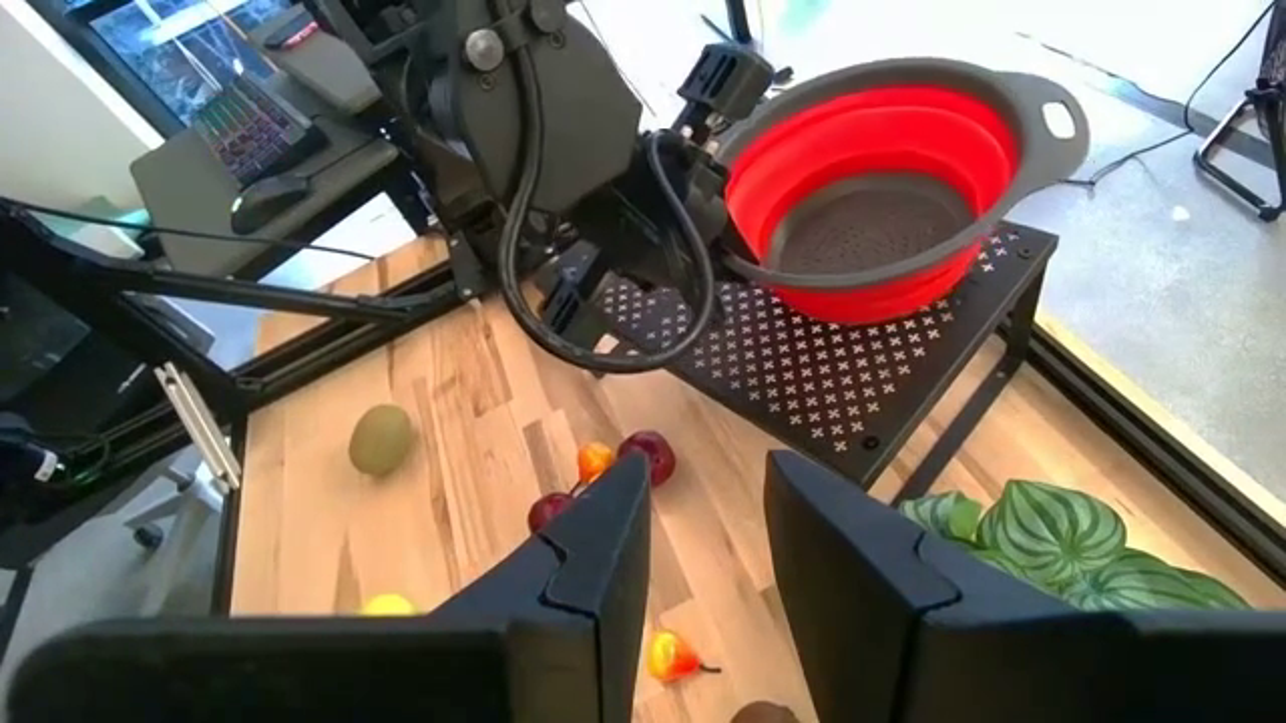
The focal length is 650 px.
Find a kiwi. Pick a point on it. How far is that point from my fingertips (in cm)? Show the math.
Where the fingertips would meet: at (719, 471), depth ≈ 10.9 cm
Kiwi: at (382, 432), depth ≈ 63.2 cm
Forward = object depth - fingertip depth = 63.2 - 10.9 = 52.3 cm
Right of the fingertips ≈ -27.7 cm
Down from the fingertips ≈ 5.1 cm
Straight-line distance = √(forward² + right² + down²) = √(52.3² + (-27.7)² + 5.1²) = 59.4 cm
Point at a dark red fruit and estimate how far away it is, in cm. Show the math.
Pixel: (664, 450)
Edges: (629, 437), (672, 473)
Span in pixels = √((672 - 629)² + (473 - 437)²) = 56 px
Real span ≈ 4.6 cm
Distance = focal length · real span / span in pixels = 650 · 4.6 / 56 = 53.4 cm
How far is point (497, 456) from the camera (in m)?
0.62
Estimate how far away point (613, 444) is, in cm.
58.9
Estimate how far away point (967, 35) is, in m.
2.29
